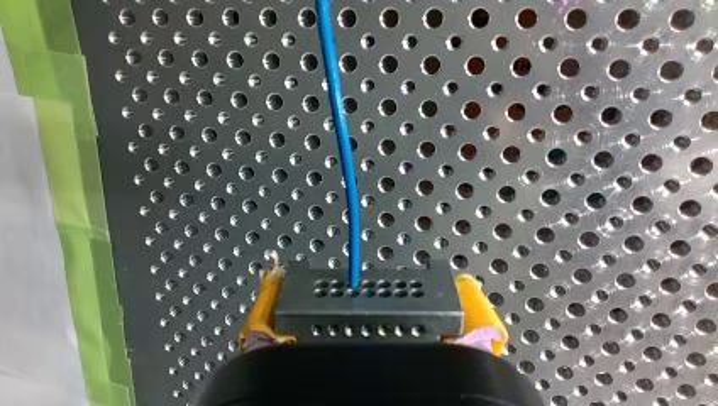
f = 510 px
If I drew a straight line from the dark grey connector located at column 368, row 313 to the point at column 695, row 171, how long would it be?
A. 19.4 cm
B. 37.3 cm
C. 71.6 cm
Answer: A
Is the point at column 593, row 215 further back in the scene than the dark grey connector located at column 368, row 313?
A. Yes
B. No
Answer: A
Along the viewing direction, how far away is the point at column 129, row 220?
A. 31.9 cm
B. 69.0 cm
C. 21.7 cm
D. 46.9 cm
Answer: A
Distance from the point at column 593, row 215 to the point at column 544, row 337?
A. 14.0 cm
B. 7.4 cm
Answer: B
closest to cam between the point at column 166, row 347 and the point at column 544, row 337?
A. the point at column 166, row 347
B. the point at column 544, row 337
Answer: B
